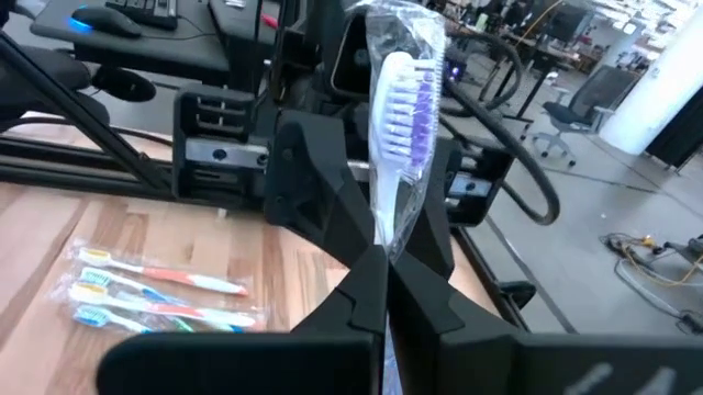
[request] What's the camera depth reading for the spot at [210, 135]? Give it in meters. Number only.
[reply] 0.171
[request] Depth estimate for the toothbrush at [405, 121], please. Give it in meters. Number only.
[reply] 0.107
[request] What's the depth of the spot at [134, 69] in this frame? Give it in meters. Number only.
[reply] 0.767
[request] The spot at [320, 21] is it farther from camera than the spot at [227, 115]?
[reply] yes
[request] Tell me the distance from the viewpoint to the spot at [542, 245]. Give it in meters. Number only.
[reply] 2.516
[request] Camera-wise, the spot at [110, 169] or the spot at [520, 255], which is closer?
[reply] spot at [110, 169]
